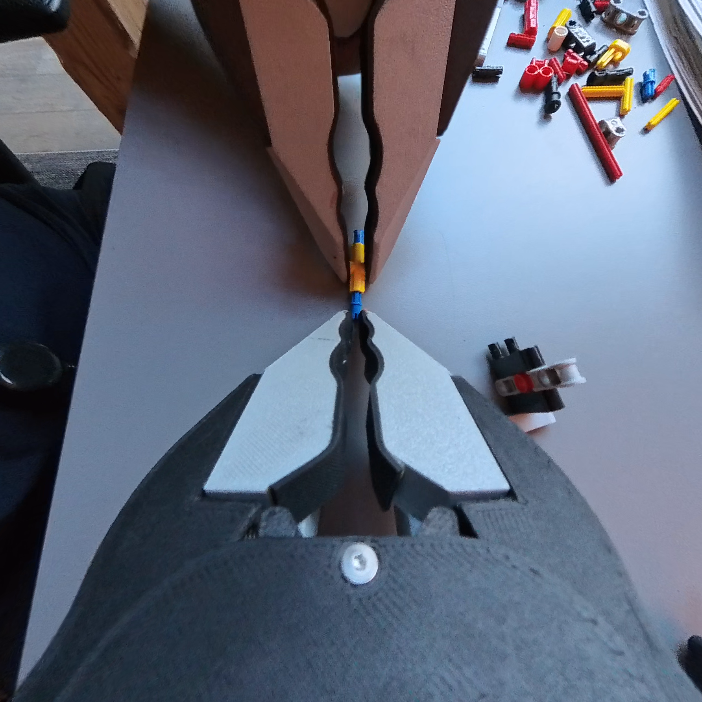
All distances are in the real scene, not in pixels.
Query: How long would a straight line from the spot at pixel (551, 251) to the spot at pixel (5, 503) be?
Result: Approx. 326 millimetres.
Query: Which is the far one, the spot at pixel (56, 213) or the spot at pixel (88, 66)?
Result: The spot at pixel (88, 66).
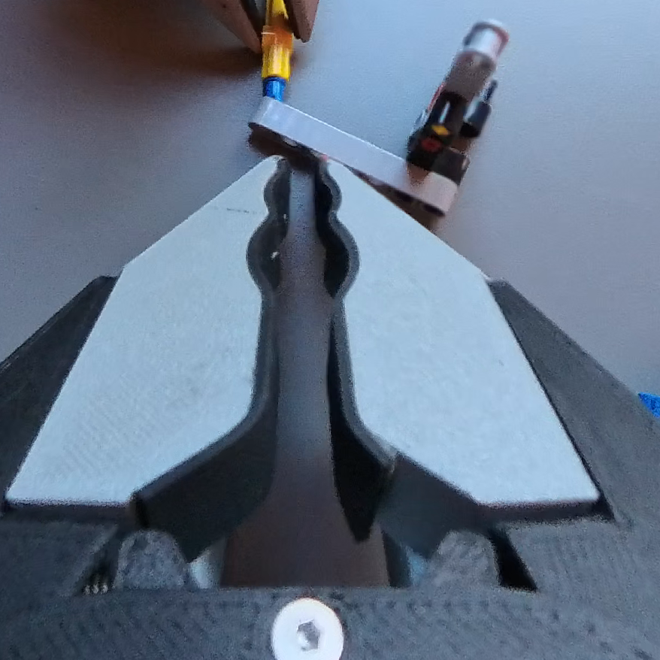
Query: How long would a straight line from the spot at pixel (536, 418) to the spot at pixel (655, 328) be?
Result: Approx. 97 millimetres.
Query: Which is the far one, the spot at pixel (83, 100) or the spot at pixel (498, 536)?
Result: The spot at pixel (83, 100).
